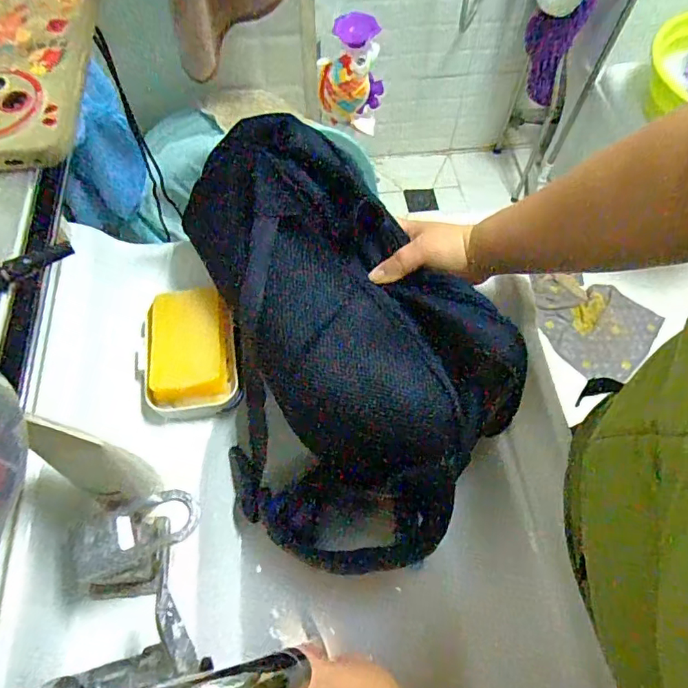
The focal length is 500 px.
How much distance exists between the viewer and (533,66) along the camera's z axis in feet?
4.773

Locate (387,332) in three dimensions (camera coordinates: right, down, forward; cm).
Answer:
(4.1, -1.1, 47.4)

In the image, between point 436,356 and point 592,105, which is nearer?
point 436,356

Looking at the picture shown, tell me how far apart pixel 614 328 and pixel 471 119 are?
2.693ft

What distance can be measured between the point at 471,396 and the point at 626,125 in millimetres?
1399

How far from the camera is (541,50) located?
4.543 feet

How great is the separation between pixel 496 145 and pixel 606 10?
0.549m

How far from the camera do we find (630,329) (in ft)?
4.605

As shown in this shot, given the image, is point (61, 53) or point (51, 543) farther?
point (51, 543)

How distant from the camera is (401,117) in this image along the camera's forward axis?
5.355 ft

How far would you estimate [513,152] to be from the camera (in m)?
1.775

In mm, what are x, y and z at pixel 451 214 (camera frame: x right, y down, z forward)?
(376, -453, 1758)

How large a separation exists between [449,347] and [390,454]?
11.7 centimetres

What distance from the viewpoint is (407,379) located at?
473mm

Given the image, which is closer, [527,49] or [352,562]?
[352,562]

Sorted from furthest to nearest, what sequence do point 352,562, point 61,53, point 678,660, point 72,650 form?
point 352,562, point 72,650, point 61,53, point 678,660

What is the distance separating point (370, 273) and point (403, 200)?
50.96 inches

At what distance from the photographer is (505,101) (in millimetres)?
1629

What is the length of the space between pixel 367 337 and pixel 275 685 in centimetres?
31.0

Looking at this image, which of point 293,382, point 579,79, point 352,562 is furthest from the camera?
point 579,79

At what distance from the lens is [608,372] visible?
140.2 cm

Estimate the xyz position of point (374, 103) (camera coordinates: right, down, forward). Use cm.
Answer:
(5.8, -46.2, 96.7)

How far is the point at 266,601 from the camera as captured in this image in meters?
0.506
